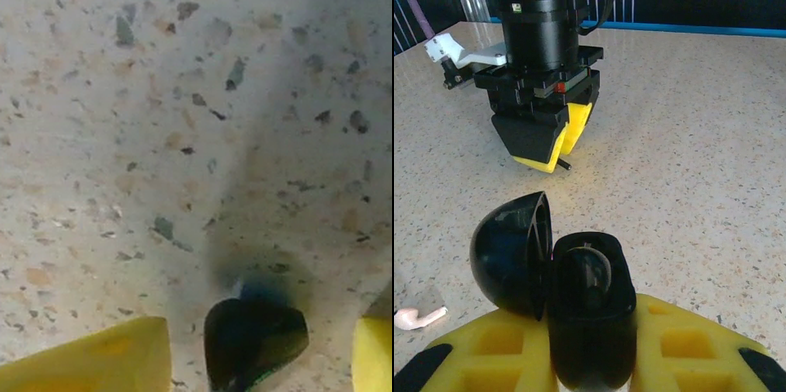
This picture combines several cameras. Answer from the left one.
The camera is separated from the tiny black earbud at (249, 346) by 8.3 centimetres.
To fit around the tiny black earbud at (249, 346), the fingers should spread 1.8 centimetres.
